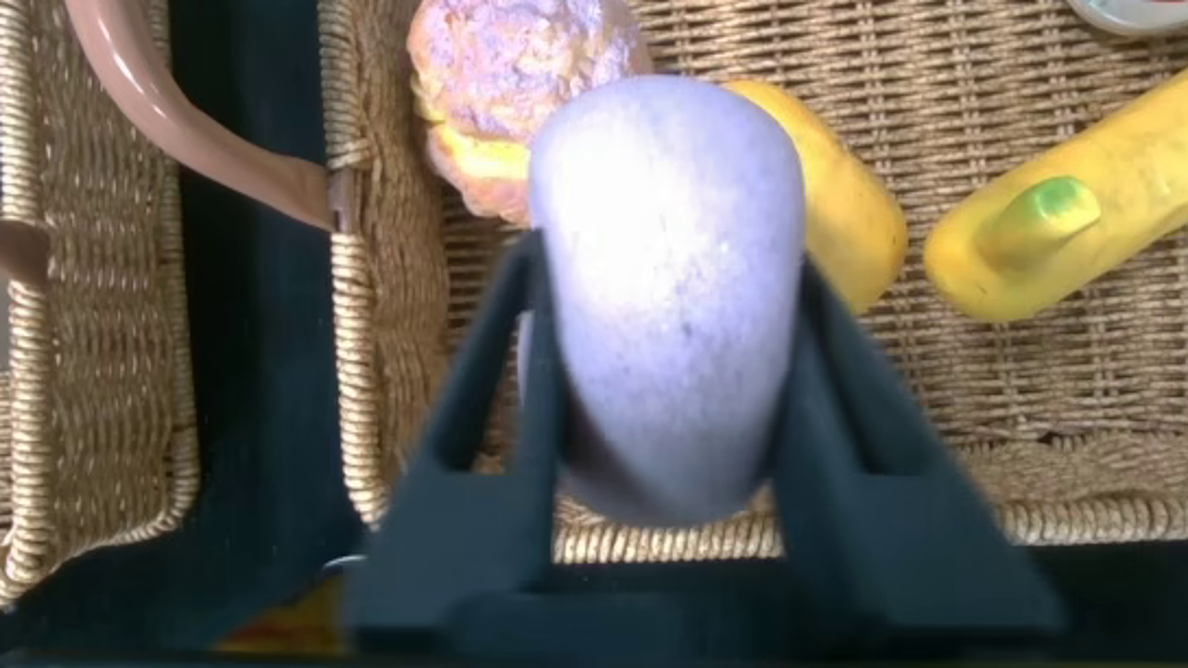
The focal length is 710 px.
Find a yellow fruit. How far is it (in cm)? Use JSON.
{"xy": [1132, 177], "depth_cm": 18.2}
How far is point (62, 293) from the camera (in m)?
0.203
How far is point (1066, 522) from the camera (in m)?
0.158
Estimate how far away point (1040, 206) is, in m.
0.126
